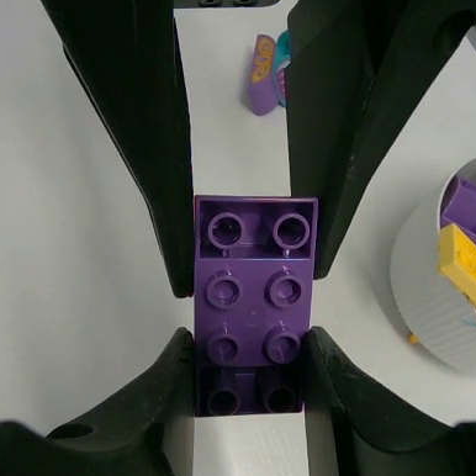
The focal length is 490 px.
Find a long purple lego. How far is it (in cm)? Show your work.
Pixel: (254, 241)
Edge pixels: (256, 197), (256, 412)
Apparent size = 412 - 197 = 215 px
Physical size ≈ 6.3 cm
Depth = focal length × physical size / apparent size = 490 × 6.3 / 215 = 14.4 cm
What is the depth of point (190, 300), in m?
0.347
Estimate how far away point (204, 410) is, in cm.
14.2
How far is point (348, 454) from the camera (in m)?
0.077
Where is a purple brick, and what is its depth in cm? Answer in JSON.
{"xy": [470, 209], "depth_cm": 30.4}
